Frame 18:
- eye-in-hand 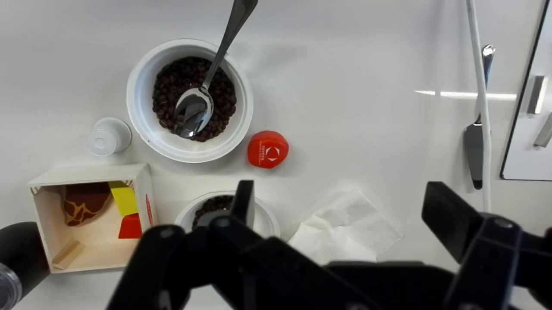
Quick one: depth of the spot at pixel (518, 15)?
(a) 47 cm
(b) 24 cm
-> a
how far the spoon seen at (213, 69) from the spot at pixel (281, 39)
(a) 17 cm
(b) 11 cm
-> b
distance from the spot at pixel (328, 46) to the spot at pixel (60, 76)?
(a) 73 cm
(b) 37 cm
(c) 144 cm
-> b
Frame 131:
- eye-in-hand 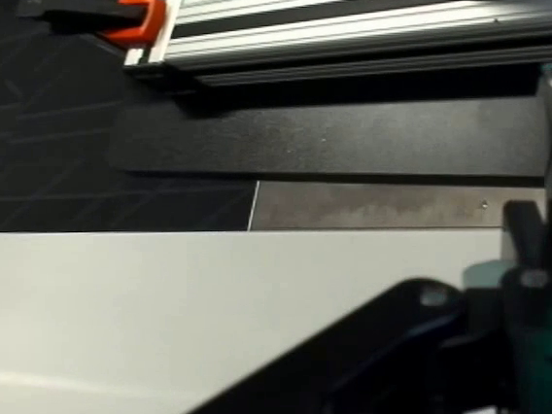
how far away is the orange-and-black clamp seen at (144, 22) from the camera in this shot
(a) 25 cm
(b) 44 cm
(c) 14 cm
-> b
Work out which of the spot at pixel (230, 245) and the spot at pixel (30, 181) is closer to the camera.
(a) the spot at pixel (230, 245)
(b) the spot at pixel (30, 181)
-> a
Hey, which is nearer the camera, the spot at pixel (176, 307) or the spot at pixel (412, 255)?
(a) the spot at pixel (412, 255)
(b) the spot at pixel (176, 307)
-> a
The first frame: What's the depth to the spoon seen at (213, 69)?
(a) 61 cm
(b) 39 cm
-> b
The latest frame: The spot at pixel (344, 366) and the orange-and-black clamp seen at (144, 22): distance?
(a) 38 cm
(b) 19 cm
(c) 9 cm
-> a
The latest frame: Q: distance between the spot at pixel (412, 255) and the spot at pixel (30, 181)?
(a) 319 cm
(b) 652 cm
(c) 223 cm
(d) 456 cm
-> c
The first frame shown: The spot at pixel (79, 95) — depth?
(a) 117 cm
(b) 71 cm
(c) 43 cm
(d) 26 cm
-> c
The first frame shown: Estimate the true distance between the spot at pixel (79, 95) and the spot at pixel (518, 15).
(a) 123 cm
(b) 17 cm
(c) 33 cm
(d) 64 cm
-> d
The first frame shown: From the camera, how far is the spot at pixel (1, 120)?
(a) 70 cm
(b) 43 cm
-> b
